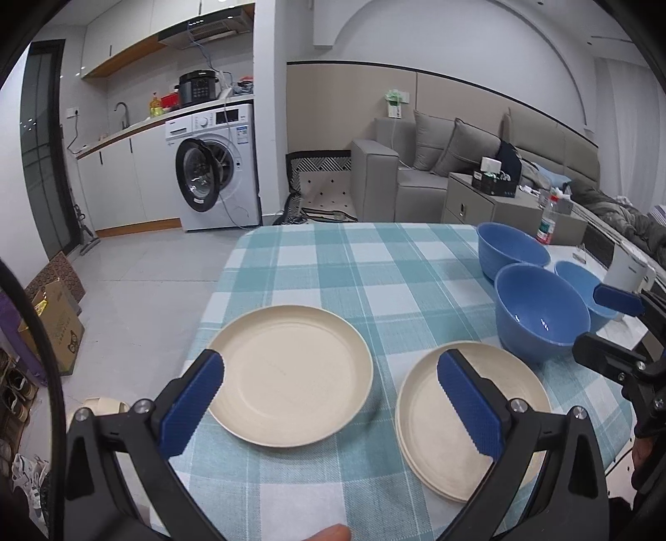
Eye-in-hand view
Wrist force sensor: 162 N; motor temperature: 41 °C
whats closer to the camera the single cream plate @ <291, 371> or the washing machine @ <215, 167>
Answer in a sentence. Answer: Between the single cream plate @ <291, 371> and the washing machine @ <215, 167>, the lens is nearest to the single cream plate.
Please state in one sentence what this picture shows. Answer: The picture shows a gripper's two jaws with blue pads above a checkered table set with cream plates and blue bowls, in a furnished living space.
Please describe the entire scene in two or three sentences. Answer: In the foreground, a table covered with a blue-green and white checkered cloth holds cream plates and blue bowls, with dark gripper jaws bearing blue pads in front of them. Behind the table, a kitchen area with white cabinets and a front-loading washing machine stands on the left, while a grey sofa with cushions stands against the wall. Shoes and a cardboard box are on the left side of the room.
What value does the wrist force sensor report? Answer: 162 N
Is it the spot at <344, 452> or the spot at <446, 173> that's farther from the camera? Answer in a sentence. Answer: Comparing the spot at <446, 173> and the spot at <344, 452>, the more distant object is the spot at <446, 173>.
